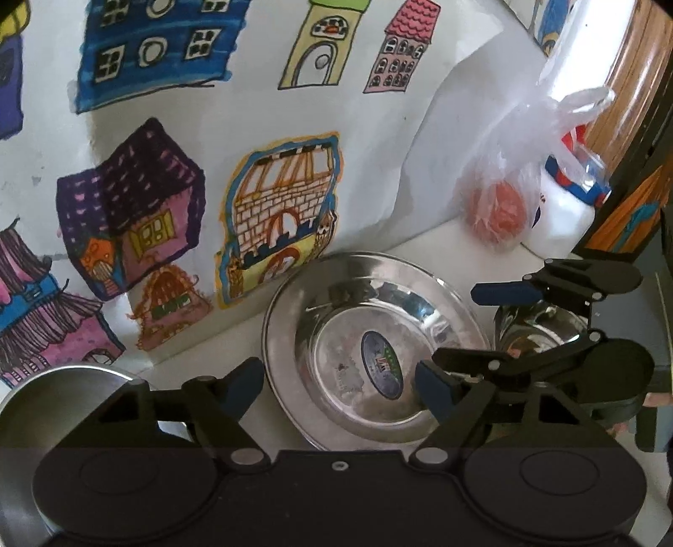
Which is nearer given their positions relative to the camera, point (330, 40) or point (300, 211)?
point (330, 40)

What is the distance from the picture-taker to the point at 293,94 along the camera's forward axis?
111 mm

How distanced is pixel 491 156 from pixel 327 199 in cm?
21.8

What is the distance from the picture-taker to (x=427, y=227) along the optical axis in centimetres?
31.1

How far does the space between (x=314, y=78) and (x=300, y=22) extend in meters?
0.029

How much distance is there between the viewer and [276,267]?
186mm

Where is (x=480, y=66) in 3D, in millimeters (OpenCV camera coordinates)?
(105, -167, 174)

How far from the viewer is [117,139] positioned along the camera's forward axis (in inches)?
2.91

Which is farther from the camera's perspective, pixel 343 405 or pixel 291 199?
pixel 343 405

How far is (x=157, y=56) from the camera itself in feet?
0.207

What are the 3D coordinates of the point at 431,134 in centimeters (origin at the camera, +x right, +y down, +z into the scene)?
(6.8, -11.4, 20.6)

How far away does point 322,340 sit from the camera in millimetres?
206

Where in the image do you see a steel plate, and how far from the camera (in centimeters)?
(337, 337), 21.1 centimeters

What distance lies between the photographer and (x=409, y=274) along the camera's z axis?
0.241 metres

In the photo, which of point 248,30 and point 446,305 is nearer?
point 248,30

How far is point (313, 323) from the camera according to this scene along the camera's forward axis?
202mm

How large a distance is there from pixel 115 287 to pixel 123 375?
1.51 inches

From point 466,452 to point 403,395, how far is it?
0.142m
